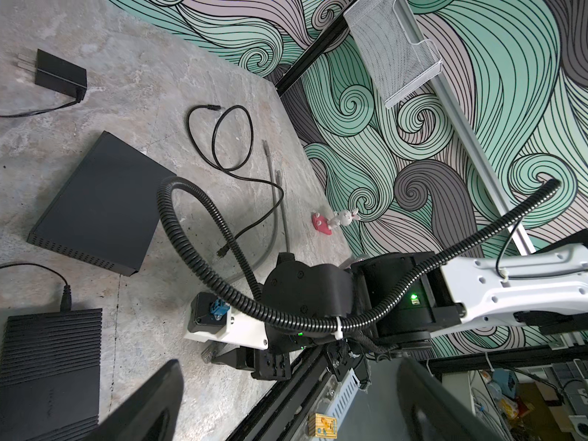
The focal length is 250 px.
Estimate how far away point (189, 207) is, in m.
0.415
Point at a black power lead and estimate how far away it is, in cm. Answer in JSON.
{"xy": [65, 302], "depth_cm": 24.4}
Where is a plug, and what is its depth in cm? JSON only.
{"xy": [61, 75], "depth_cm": 31.9}
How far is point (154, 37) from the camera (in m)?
0.515
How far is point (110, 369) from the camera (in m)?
0.262
